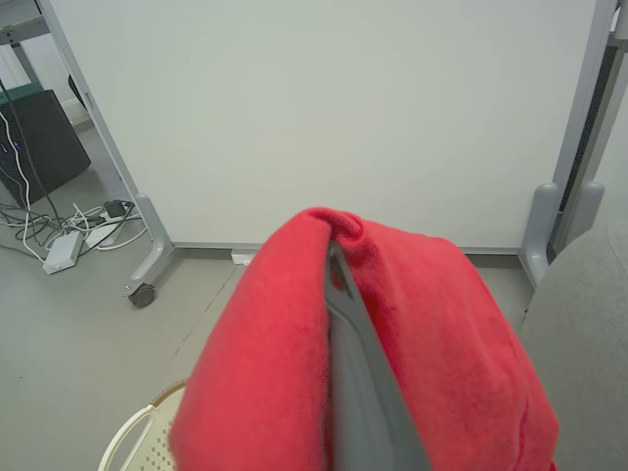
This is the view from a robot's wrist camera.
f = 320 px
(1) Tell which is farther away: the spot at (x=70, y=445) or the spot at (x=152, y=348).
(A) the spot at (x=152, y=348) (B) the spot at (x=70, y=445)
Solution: A
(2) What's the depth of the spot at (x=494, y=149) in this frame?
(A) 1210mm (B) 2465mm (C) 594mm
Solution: C
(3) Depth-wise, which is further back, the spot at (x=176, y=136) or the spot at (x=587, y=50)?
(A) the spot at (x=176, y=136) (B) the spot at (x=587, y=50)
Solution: A
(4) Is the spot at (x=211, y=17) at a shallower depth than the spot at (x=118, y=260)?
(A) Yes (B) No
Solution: A
